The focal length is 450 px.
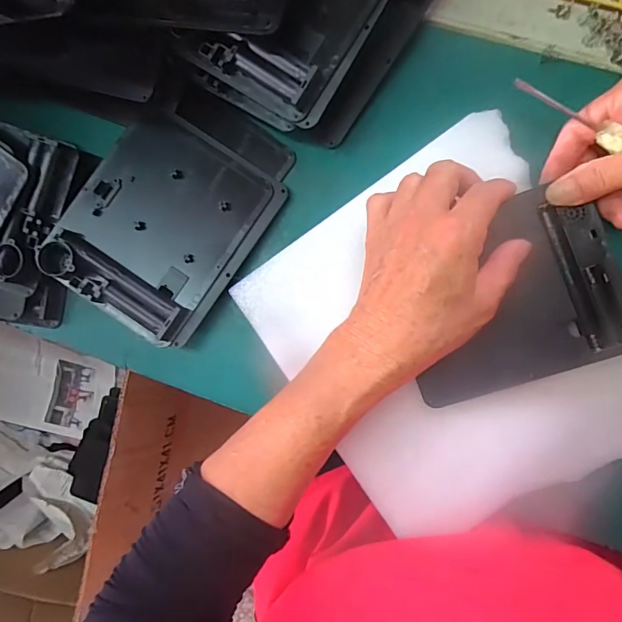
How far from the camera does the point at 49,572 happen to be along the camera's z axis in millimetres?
702

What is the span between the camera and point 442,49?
31.1cm

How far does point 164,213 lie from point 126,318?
0.08 m

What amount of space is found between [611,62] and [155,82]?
306mm

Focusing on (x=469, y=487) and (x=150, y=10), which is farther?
(x=469, y=487)

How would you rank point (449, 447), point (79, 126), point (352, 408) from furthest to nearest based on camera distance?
point (79, 126) > point (449, 447) > point (352, 408)

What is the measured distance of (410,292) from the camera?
9.25 inches

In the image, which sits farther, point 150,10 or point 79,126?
point 79,126

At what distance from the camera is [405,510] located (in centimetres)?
30.1

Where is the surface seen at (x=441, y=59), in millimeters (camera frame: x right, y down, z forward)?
(92, -177, 311)

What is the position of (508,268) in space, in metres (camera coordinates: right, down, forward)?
(0.114, -0.025, 0.258)

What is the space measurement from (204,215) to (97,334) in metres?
0.12

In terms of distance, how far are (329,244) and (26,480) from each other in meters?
0.79

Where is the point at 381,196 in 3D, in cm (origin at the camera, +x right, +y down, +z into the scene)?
(4.5, -7.2, 28.1)

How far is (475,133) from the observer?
295 millimetres

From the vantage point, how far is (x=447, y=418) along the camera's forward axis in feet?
0.96

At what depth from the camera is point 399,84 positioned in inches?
12.30

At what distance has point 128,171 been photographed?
0.31 meters

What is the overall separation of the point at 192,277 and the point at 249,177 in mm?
79

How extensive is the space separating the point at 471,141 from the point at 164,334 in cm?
23.9

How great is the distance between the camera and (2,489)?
0.76 meters

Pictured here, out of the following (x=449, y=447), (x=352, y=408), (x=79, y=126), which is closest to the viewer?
(x=352, y=408)

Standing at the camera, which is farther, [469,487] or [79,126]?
[79,126]
